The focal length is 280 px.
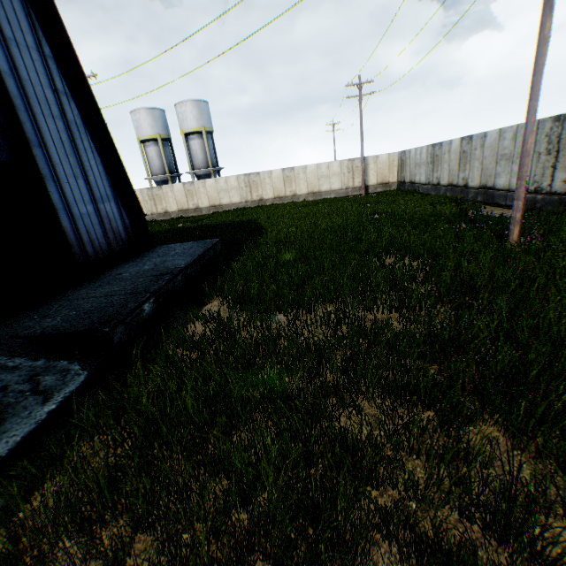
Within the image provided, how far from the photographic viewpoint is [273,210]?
82.7ft

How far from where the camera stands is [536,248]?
7527 mm

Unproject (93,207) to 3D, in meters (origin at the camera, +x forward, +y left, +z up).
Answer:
(10.06, 6.75, 2.69)

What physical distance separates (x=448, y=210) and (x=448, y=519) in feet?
44.6

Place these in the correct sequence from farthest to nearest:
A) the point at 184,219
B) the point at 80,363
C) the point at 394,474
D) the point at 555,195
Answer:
the point at 184,219
the point at 555,195
the point at 80,363
the point at 394,474

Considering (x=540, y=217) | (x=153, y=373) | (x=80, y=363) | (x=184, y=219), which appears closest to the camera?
(x=153, y=373)

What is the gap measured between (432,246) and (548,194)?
729cm

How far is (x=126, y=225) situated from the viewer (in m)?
11.8

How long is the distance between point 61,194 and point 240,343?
8.14 metres

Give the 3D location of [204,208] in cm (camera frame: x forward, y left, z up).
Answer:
(3178, 879, 839)

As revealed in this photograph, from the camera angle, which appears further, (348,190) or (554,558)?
(348,190)

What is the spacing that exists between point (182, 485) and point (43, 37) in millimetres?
12960

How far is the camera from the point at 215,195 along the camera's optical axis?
31234 millimetres

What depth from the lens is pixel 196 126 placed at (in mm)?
34125

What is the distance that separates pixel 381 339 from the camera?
4668mm

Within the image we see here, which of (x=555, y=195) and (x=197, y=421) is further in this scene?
(x=555, y=195)

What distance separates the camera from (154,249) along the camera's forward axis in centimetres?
1259

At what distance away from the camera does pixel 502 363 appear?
13.1 ft

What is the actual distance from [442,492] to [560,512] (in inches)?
35.1

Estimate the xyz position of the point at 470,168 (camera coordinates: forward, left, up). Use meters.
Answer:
(16.86, -11.14, 6.82)

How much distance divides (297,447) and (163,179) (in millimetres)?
40590

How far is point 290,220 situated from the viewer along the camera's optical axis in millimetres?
17719

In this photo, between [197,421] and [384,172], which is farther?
[384,172]
